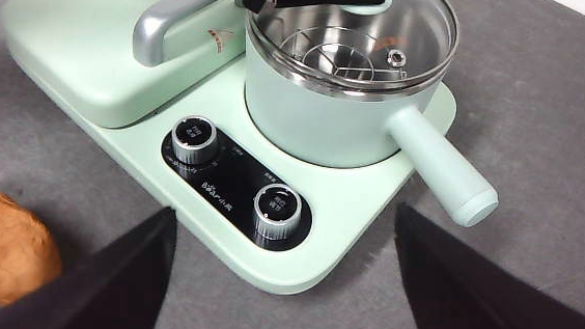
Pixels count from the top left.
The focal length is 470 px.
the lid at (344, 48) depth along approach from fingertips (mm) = 289
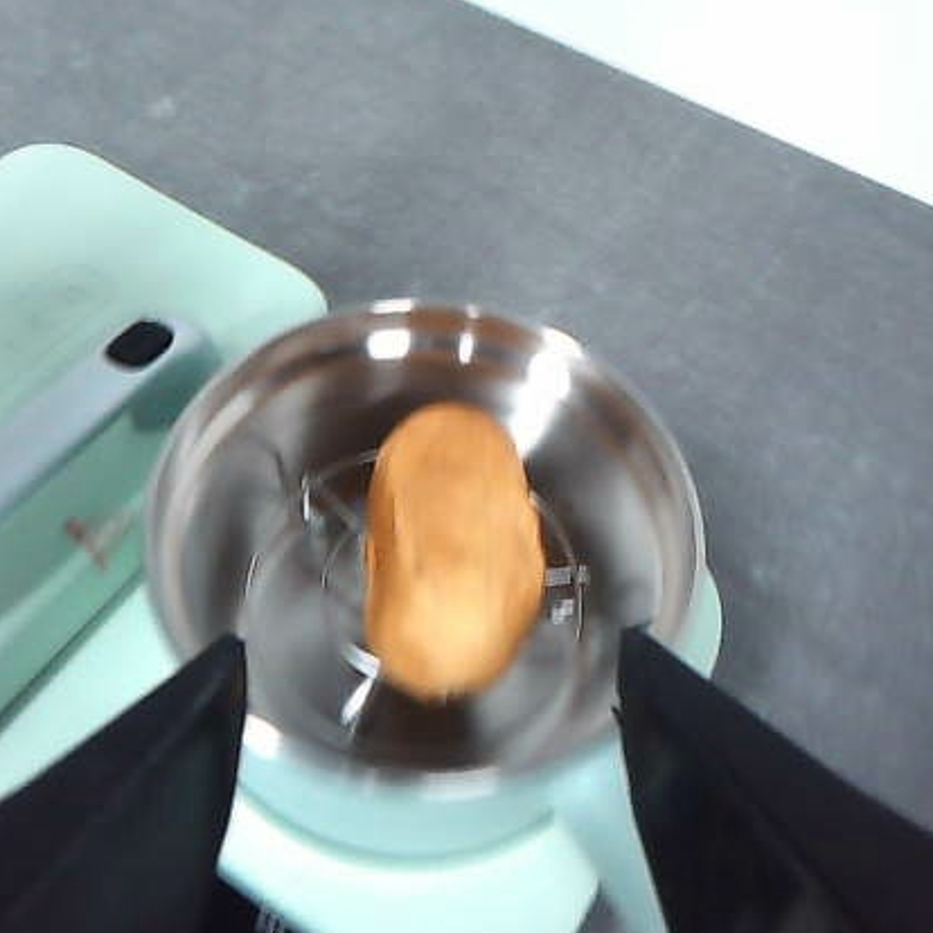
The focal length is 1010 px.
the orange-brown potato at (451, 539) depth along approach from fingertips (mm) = 147
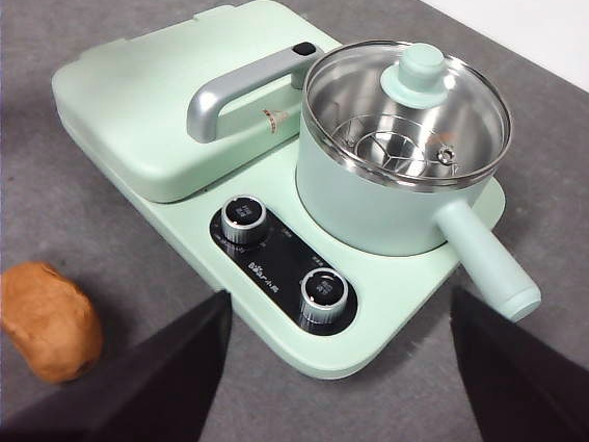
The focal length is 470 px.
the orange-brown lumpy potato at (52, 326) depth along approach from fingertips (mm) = 149
